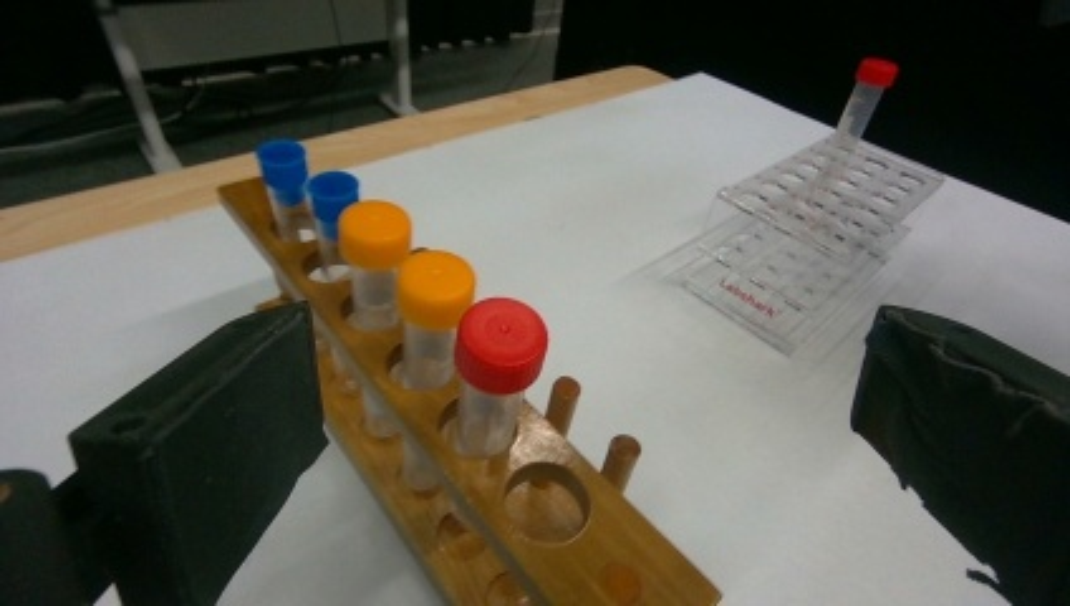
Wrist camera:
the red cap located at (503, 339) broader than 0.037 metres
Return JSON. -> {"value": false}
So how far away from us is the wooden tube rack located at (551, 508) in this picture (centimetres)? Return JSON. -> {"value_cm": 15.5}
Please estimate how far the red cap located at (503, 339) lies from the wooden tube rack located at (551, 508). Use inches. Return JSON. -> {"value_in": 2.4}
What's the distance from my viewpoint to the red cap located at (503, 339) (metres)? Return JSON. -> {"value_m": 0.122}
